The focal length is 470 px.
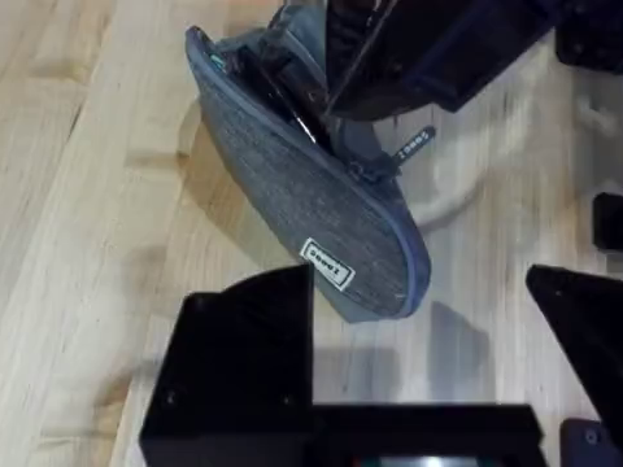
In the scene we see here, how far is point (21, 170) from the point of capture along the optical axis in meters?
0.345

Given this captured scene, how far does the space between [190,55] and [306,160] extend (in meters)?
0.102

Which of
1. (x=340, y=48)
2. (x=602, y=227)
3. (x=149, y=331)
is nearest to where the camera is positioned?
(x=340, y=48)

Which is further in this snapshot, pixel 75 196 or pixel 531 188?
pixel 531 188

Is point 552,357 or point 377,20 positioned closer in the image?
point 377,20

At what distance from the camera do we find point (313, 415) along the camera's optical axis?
0.101m

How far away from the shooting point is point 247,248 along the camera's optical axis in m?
0.340

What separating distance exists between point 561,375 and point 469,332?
70 millimetres

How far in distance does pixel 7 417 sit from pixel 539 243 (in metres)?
0.384

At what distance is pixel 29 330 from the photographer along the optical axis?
0.310 m

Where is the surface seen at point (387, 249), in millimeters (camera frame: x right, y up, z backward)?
(44, -9, -271)

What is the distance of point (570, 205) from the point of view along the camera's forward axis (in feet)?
1.226

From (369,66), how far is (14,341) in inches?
11.14

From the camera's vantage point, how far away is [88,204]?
341mm

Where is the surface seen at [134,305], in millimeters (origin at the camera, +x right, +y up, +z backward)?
(-120, -49, -321)

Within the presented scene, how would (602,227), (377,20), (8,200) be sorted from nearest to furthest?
(377,20) < (8,200) < (602,227)

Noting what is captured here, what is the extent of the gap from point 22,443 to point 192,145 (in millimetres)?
225

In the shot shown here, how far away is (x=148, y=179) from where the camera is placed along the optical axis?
35.1cm

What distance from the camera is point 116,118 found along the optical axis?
1.195 feet

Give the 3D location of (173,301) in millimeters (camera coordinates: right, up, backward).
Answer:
(-94, -47, -323)

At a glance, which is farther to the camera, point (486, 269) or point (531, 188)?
point (531, 188)

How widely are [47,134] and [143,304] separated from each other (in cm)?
15.2

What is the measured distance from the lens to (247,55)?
1.114 ft
